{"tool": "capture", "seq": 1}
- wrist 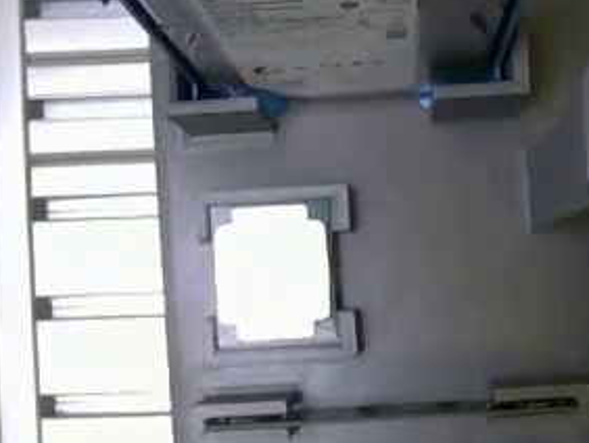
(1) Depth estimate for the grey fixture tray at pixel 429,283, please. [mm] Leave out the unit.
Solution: 314
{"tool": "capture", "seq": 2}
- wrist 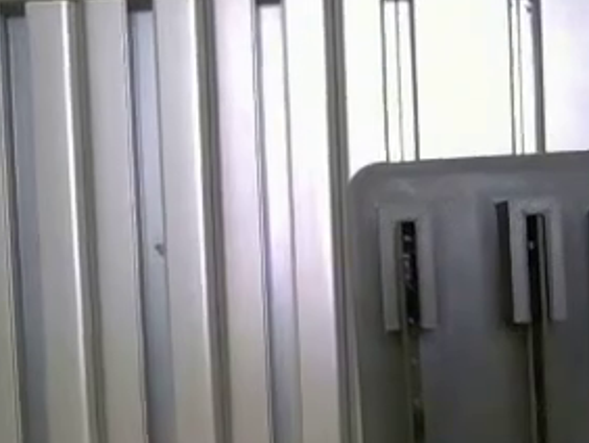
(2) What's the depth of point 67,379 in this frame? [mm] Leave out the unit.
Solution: 267
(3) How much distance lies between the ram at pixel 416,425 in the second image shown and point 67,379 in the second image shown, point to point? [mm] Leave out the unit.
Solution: 112
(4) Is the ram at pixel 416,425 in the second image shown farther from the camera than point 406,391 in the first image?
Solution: Nope.
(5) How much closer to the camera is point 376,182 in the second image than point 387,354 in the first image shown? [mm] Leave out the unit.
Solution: 61
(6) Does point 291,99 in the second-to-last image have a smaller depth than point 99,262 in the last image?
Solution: Nope.
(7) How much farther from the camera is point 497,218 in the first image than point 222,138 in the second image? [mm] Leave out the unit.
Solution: 45
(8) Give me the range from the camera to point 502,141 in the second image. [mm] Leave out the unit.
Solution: 256
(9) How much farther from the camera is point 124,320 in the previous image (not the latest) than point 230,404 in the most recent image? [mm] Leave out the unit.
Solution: 76
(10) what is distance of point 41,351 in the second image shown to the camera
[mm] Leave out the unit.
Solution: 269
